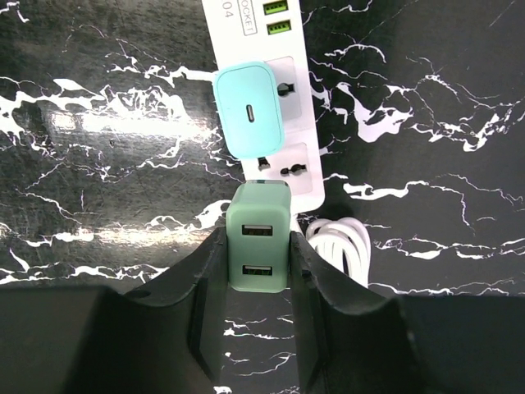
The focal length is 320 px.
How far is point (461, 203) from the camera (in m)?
0.258
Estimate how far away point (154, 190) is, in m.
0.235
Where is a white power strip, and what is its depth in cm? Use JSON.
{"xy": [238, 22], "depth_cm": 16.5}
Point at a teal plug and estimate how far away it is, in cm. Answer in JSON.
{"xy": [257, 213], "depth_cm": 12.7}
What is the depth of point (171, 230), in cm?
25.1
